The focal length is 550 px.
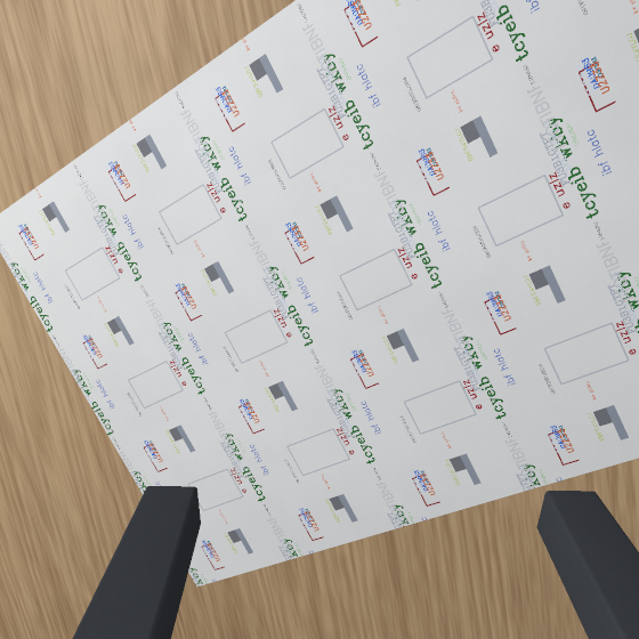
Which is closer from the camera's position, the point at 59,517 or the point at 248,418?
the point at 248,418

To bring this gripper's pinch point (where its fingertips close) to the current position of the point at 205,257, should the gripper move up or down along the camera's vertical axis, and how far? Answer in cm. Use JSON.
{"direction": "up", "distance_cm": 6.1}

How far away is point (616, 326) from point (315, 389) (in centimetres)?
12.0

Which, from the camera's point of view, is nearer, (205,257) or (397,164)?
(397,164)

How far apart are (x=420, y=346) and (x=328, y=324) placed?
0.039m

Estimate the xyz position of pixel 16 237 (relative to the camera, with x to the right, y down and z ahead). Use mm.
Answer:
(-143, -39, 260)

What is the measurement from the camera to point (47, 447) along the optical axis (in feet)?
0.953

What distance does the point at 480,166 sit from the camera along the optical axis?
7.81 inches

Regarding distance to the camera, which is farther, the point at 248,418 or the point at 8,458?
the point at 8,458

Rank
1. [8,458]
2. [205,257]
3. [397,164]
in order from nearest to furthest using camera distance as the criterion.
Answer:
[397,164]
[205,257]
[8,458]

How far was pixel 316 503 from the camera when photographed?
0.835 ft

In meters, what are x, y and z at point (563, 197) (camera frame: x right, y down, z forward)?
(0.086, -0.043, 0.194)

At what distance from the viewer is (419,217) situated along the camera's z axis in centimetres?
20.9

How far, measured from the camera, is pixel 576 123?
0.187 meters

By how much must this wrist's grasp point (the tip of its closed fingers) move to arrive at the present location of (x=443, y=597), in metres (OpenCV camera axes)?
(0.047, 0.092, 0.150)

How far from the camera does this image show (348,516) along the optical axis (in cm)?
25.2

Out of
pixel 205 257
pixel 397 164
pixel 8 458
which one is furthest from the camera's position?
pixel 8 458

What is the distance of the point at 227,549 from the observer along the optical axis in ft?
0.905

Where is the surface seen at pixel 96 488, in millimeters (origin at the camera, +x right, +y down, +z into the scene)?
(-117, 89, 289)

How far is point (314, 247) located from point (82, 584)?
0.783 feet

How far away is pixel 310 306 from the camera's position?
0.754 feet

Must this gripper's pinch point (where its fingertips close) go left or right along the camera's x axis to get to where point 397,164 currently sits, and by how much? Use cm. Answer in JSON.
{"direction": "right", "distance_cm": 2.0}

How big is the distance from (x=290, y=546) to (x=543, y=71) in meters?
0.227

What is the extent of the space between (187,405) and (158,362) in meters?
0.025

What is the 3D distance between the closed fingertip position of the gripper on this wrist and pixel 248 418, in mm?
159

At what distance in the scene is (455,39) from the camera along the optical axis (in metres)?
0.190

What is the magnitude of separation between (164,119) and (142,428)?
5.69 inches
